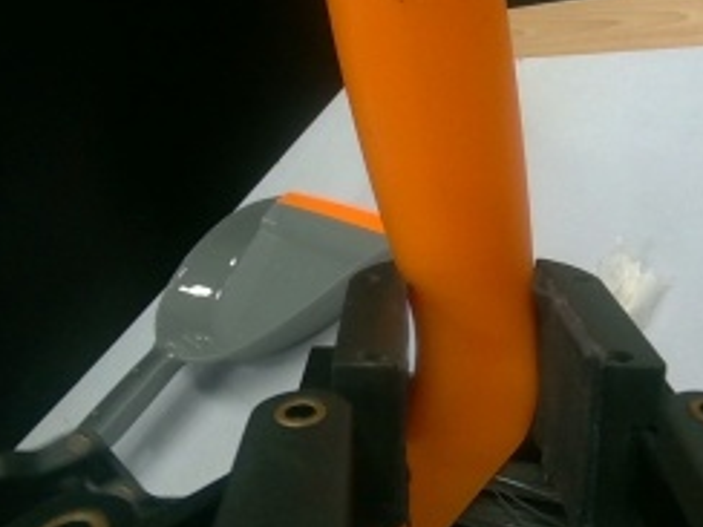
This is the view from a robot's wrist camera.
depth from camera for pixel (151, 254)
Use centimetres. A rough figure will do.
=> I'd estimate 80 cm.
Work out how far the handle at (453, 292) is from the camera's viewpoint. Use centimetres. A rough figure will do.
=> The depth is 9 cm.
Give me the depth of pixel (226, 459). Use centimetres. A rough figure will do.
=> About 35 cm from the camera.
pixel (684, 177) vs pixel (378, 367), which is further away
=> Pixel (684, 177) is deeper.
